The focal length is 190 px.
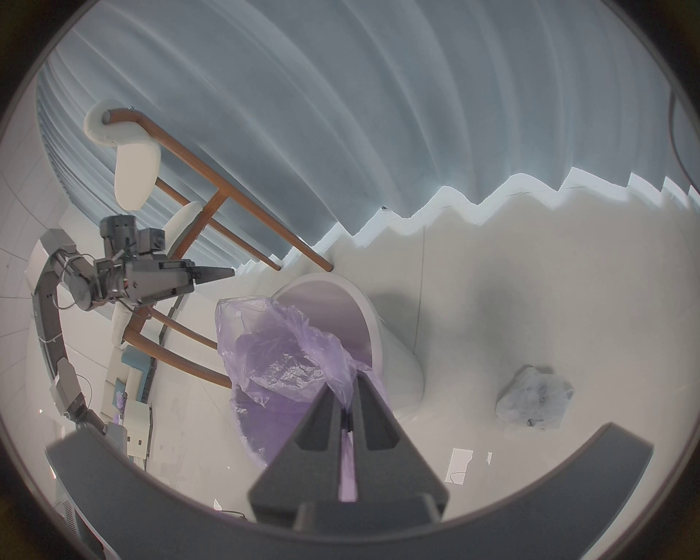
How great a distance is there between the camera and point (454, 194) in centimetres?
47.2

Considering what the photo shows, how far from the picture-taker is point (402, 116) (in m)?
0.315

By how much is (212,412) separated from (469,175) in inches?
42.82

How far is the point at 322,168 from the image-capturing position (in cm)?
45.0

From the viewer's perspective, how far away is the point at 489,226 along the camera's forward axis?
37.4cm

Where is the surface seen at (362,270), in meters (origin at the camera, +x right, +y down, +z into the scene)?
(0.034, -0.027, 0.516)

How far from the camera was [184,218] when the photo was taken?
0.298m

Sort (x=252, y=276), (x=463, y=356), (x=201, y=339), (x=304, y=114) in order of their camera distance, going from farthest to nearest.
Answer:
(x=252, y=276) > (x=201, y=339) > (x=304, y=114) > (x=463, y=356)

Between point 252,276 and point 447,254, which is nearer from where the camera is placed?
point 447,254

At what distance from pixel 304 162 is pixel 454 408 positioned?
62.0 centimetres

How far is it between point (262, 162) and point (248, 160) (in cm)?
4.2

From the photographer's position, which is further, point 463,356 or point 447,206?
point 447,206

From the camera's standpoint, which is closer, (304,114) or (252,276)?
(304,114)

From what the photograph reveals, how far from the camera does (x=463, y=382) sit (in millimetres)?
267

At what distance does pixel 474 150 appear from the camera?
11.64 inches

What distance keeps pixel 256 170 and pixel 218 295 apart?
3.367ft

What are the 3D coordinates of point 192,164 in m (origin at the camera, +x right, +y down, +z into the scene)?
(-0.338, -0.249, 0.289)

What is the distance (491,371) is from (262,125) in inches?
26.96

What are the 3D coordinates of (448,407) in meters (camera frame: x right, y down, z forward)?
(0.166, 0.215, 0.259)

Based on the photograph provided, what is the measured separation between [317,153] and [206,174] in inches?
10.55

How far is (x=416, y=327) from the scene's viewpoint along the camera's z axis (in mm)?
369

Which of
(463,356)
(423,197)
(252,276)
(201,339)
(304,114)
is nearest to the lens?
(463,356)

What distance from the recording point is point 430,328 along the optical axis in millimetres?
352
